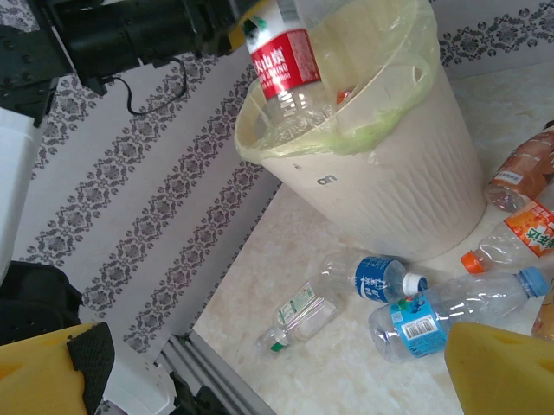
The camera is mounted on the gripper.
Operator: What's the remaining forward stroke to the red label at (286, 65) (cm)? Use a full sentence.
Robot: The forward distance from the fingertips along the tool axis to the red label at (286, 65) is 29.4 cm.
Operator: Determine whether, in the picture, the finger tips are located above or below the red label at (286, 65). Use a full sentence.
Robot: The finger tips appear below the red label at (286, 65) in the picture.
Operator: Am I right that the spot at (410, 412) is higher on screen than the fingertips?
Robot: No.
